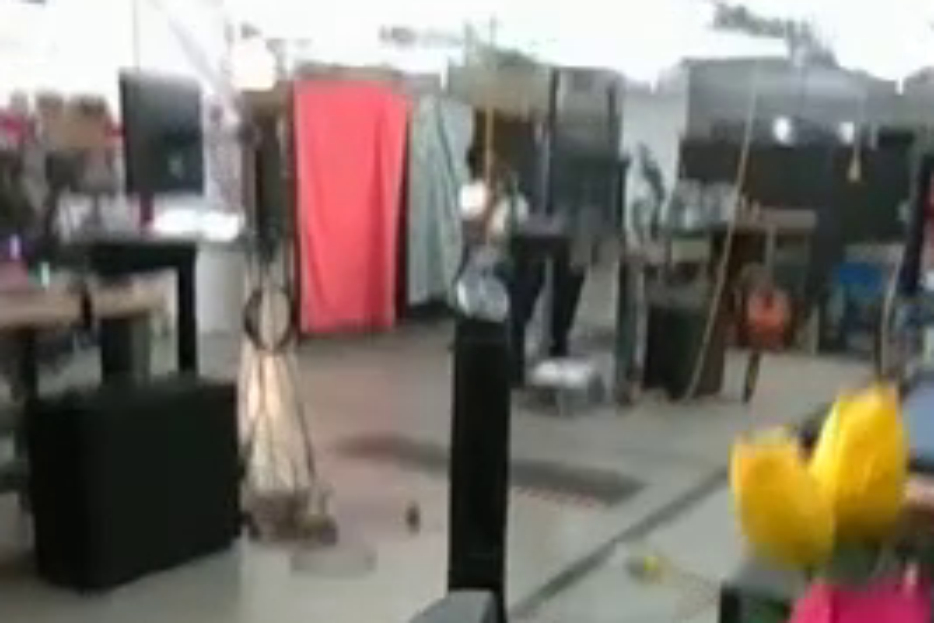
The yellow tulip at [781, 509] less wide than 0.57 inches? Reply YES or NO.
NO

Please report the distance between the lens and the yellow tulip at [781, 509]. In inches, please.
approximately 15.0 inches

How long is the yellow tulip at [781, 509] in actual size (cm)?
approximately 4.7 centimeters

